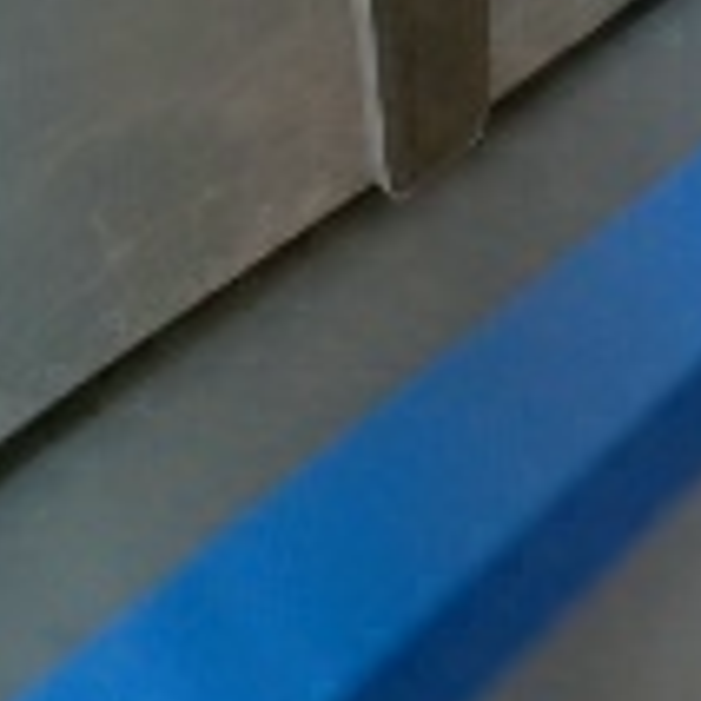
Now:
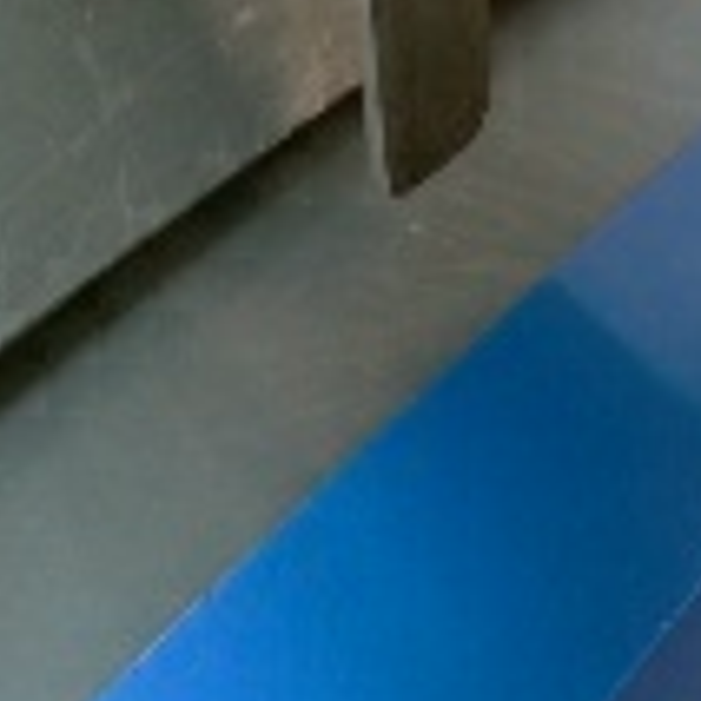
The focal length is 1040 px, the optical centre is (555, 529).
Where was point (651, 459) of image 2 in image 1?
[411, 528]
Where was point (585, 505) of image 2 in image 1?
[367, 554]
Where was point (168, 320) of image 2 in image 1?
[148, 401]
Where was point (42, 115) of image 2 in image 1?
[68, 264]
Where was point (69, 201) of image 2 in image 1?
[83, 321]
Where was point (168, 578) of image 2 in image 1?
[134, 578]
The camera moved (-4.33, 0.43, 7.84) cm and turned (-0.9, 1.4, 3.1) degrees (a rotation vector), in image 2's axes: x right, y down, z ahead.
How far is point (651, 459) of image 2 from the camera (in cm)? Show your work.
Match in image 1: (411, 528)
Lens distortion: small, but non-square pixels can throw off triangulation
Depth by eye ≈ 11.9 cm
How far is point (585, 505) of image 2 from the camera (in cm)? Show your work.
Match in image 1: (367, 554)
Lens distortion: small
With the camera's turn undone = (367, 554) rotated by (0.9, -1.4, -3.1) degrees = (342, 549)
Disparity in x = 342 − 585 = -243 px
Pixels from centre = 342 − 555 = -213 px
Depth = (focal length × move right − pixels from centre × move ahead) / disparity = (1040 × (-4.33) − (-213) × 7.84) / (-243) = (-4503.2 − (-1669.92)) / (-243) = -2833.28 / (-243) = 11.7 cm
